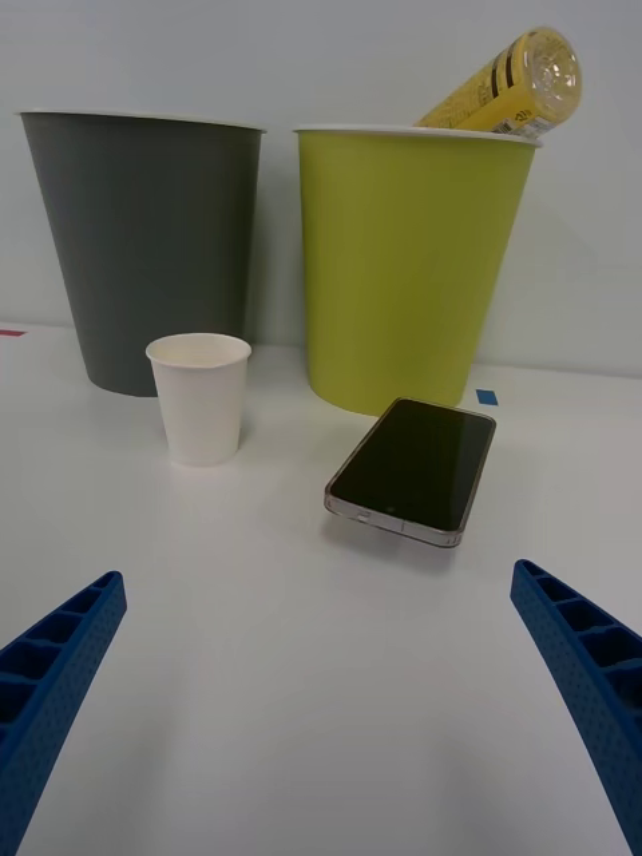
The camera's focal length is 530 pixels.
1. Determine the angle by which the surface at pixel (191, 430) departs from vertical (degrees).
10
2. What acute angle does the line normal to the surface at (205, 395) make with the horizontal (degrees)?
9
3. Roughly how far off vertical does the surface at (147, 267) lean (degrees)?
10
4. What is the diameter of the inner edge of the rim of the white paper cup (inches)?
2.5
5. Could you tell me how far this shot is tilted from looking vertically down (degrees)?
63
